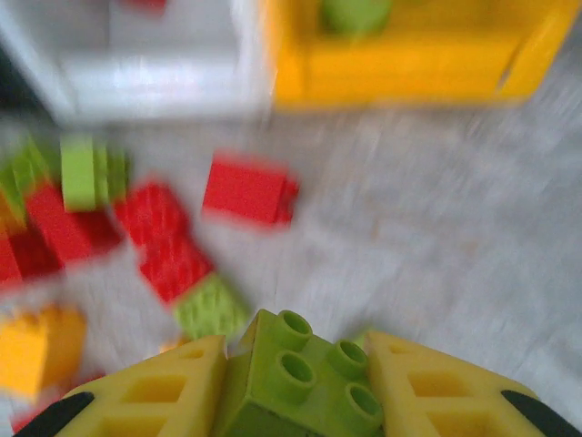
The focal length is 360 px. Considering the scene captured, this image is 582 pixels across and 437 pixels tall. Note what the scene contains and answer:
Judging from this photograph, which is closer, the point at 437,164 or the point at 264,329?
the point at 264,329

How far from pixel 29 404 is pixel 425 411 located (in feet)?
0.894

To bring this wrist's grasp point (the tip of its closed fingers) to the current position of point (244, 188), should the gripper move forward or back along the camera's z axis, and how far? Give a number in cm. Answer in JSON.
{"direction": "forward", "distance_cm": 8.4}

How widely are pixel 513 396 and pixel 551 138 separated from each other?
17.6cm

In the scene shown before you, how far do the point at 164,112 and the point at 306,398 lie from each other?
6.44 inches

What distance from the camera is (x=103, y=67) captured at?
6.77 inches

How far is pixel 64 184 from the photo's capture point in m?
0.191

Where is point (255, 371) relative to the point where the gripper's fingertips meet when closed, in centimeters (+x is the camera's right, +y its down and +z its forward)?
(-0.8, -0.6, -2.6)

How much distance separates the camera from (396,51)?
6.05 inches

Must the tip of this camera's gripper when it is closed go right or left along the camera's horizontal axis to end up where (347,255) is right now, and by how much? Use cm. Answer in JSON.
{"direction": "right", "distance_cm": 3.0}

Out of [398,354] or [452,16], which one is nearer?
[398,354]

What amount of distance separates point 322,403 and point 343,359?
13mm

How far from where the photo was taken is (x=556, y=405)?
18.5 cm

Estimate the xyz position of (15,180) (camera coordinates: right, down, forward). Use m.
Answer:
(-0.163, -0.022, 0.207)

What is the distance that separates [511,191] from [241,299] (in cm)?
16.0

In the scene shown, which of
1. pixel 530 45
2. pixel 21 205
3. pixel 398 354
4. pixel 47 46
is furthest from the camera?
pixel 21 205

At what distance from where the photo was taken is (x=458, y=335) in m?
0.192

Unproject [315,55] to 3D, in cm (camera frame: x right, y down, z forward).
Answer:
(1.0, -7.2, 15.6)

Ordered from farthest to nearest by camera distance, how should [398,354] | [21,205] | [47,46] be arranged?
[21,205] → [47,46] → [398,354]

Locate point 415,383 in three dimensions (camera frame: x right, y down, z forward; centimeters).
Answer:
(2.4, 3.2, 6.9)

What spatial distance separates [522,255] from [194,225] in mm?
184

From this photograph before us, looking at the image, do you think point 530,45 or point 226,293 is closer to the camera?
point 530,45

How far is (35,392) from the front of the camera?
0.634 feet

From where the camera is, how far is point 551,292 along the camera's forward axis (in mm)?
186

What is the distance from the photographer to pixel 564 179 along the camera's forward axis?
0.185m

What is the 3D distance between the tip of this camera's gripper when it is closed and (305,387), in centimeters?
3.0

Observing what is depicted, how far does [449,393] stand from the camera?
71 millimetres
